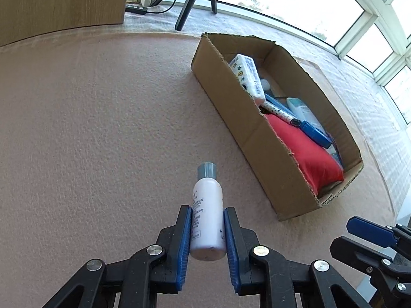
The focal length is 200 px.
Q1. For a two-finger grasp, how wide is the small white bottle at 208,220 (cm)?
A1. about 2 cm

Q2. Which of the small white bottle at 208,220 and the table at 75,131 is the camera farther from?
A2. the table

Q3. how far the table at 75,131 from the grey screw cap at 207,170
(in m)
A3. about 0.15 m

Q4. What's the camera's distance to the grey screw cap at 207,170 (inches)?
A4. about 6 in

